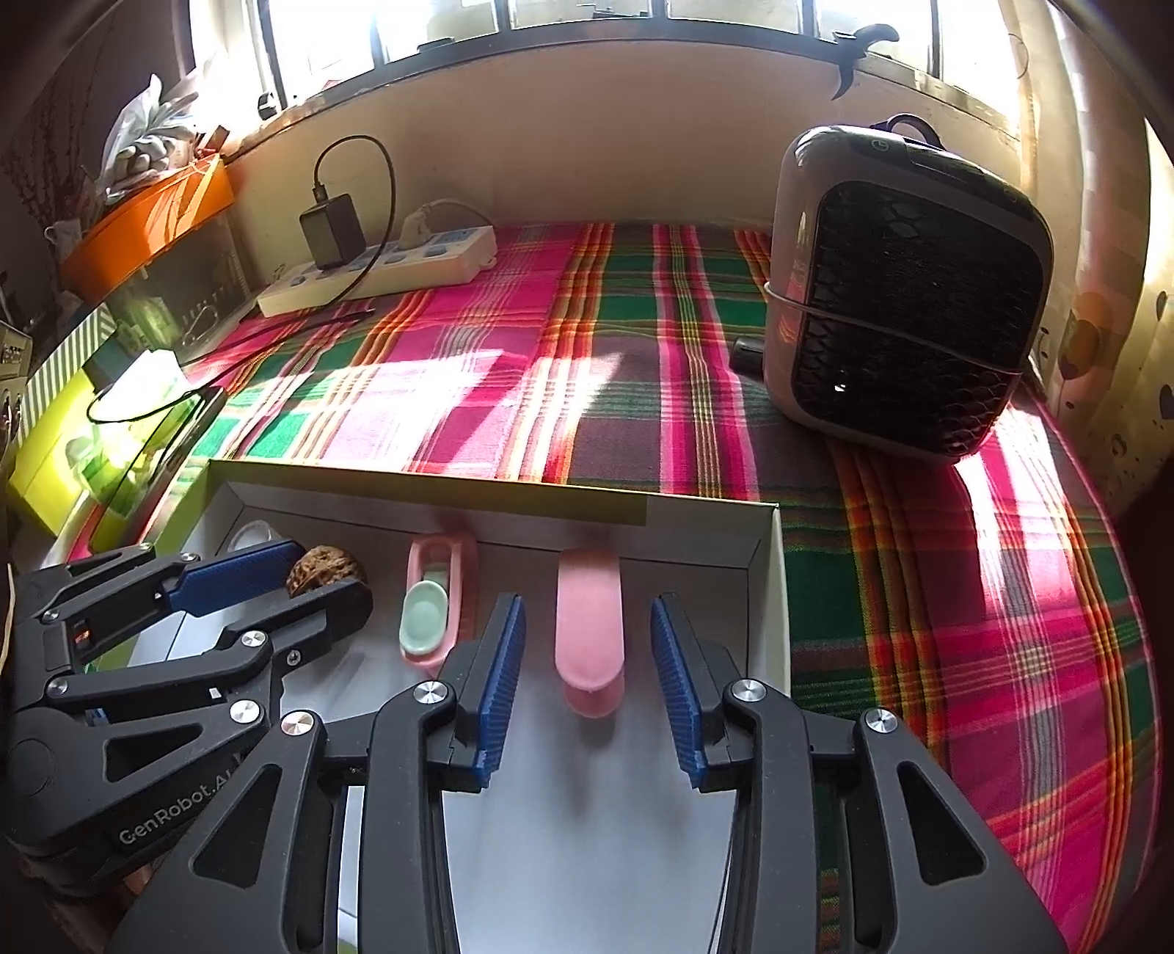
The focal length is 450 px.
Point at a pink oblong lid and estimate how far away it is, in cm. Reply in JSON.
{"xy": [588, 610], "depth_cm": 11.6}
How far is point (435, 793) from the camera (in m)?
0.063
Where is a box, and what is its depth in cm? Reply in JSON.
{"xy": [588, 846], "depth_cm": 9.5}
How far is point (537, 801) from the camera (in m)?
0.104
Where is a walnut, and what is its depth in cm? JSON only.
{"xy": [328, 564], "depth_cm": 13.4}
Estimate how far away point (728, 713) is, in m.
0.075
